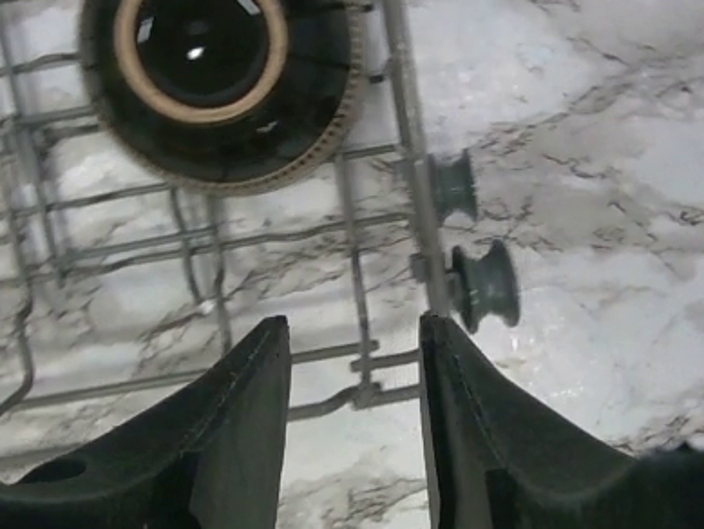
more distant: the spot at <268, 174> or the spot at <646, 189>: the spot at <646, 189>
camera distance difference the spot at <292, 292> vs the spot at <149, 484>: 9.6 inches
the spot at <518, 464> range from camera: 3.0 inches
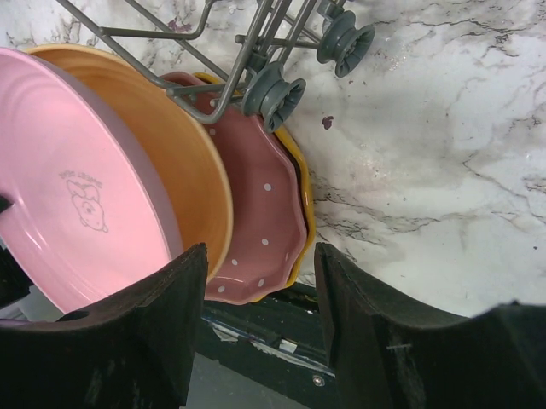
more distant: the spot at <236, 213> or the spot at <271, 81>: the spot at <236, 213>
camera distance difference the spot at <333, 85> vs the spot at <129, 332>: 5.8 inches
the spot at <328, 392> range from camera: 12.7 inches
